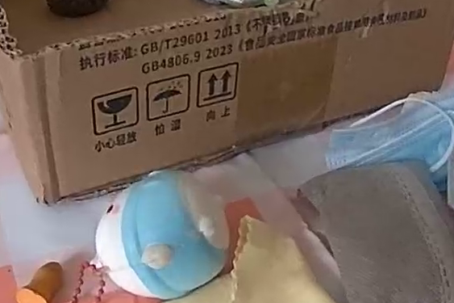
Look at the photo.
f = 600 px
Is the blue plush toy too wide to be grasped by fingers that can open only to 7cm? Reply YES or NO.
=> NO
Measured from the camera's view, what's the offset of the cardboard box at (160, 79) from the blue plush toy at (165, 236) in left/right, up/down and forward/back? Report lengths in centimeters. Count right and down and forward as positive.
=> -0.3, -6.2, +4.4
